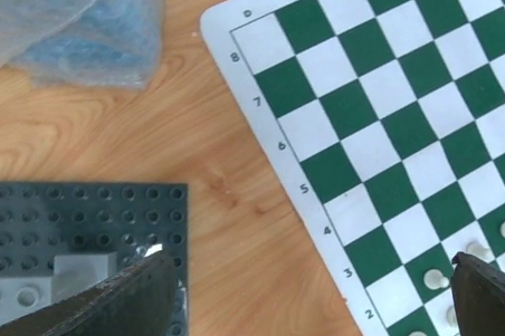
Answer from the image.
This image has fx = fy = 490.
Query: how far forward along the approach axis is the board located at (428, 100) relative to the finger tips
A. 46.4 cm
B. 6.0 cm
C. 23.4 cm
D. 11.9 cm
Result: C. 23.4 cm
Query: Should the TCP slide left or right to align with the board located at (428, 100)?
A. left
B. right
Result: B. right
